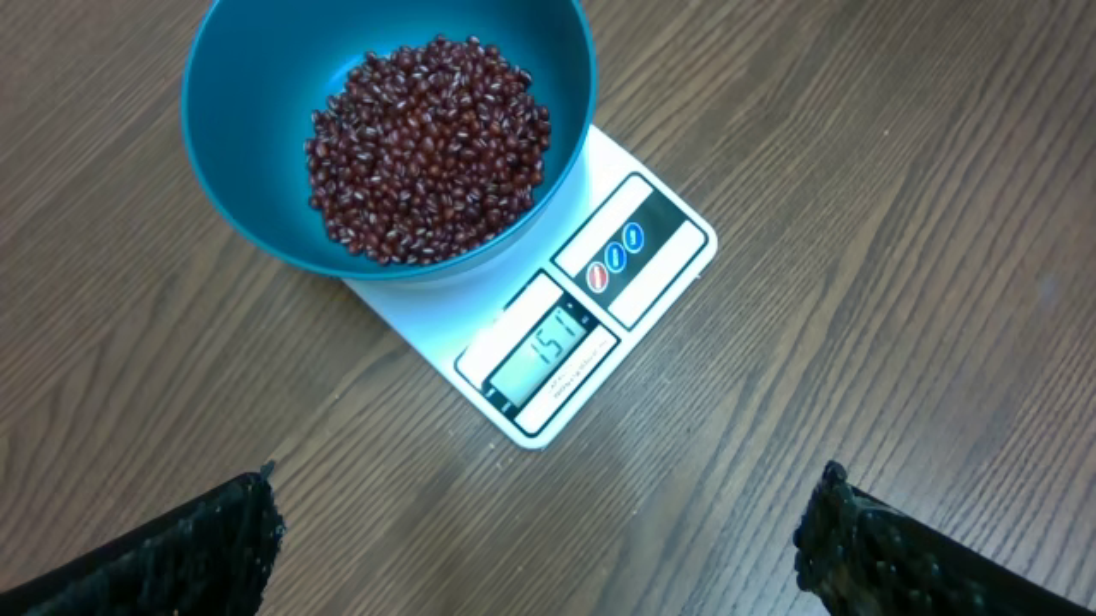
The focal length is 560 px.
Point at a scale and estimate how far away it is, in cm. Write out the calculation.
Location: (526, 325)
Opposite edges: (439, 370), (638, 162)
Apparent size = √((638 − 439)² + (370 − 162)²) = 288 px
Physical size ≈ 15.1 cm
Distance = focal length × physical size ÷ apparent size = 560 × 15.1 ÷ 288 = 29.4 cm
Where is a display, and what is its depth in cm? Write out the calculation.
Location: (538, 356)
Opposite edges: (503, 394), (572, 317)
Apparent size = √((572 − 503)² + (394 − 317)²) = 103 px
Physical size ≈ 5.2 cm
Distance = focal length × physical size ÷ apparent size = 560 × 5.2 ÷ 103 = 28.3 cm
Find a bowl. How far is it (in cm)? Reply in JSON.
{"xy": [276, 52], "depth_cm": 25.9}
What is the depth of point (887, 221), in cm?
31.0
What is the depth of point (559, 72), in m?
0.26
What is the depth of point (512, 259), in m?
0.29
